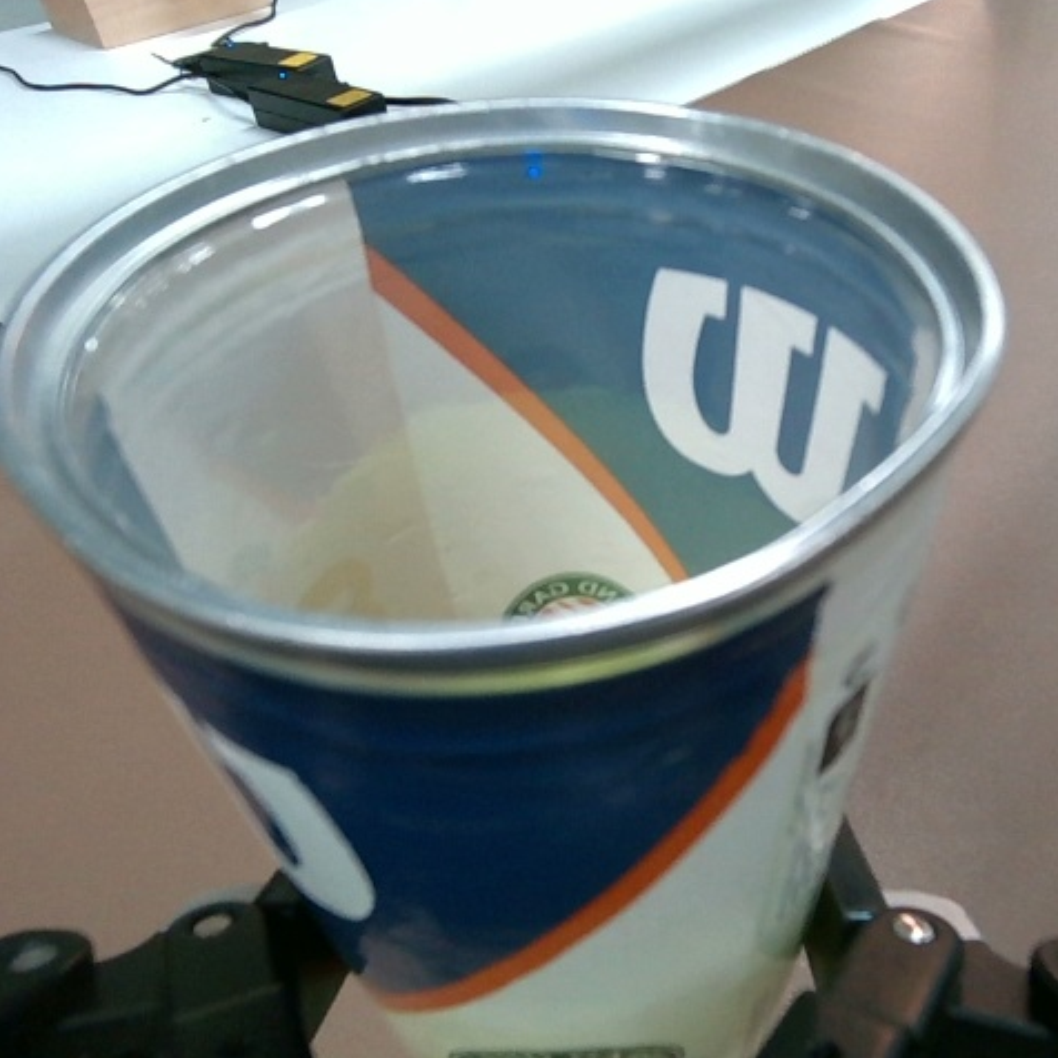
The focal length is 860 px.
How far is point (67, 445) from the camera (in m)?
0.083
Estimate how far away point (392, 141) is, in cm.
12.1
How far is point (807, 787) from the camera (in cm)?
9.5
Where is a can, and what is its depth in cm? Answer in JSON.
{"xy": [592, 794], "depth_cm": 7.4}
